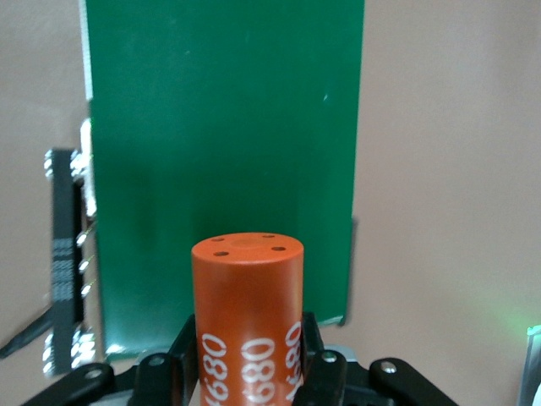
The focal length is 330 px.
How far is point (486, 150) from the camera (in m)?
0.34
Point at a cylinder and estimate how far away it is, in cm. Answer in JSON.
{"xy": [247, 272], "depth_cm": 11.5}
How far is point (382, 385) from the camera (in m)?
0.10
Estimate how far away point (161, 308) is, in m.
0.18
